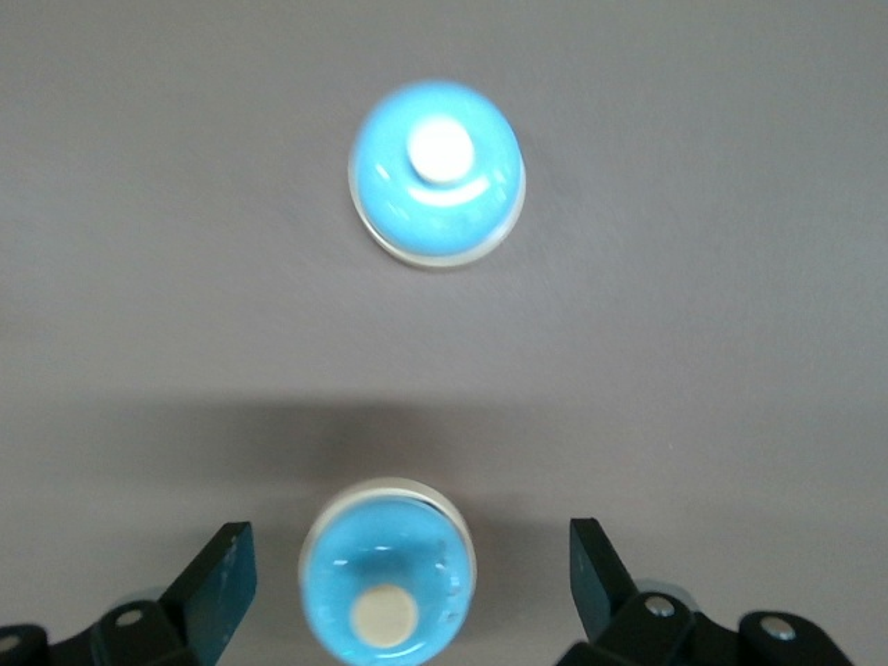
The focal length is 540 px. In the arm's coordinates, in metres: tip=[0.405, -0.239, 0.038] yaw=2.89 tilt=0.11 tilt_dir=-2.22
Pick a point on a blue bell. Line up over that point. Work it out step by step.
Blue bell: pixel (390, 584)
Where the gripper would land: (412, 505)
Error right in the image ≈ -0.007 m
Error up in the image ≈ -0.020 m
Image right, in the arm's axes = (cos(yaw), sin(yaw)) = (cos(2.89), sin(2.89)) = (-0.969, 0.249)
Image up, in the arm's axes = (-sin(yaw), cos(yaw)) = (-0.249, -0.969)
Move = error right × image right + error up × image up = -0.007 × (-0.969, 0.249) + (-0.020) × (-0.249, -0.969) = (0.012, 0.018) m
Target = tip + move = (0.405, -0.239) + (0.012, 0.018) = (0.417, -0.221) m
Distance to move = √(0.012² + 0.018²) = 0.022 m
Lined up before the move (within 0.02 m)? 0.022 ≥ 0.02, so no
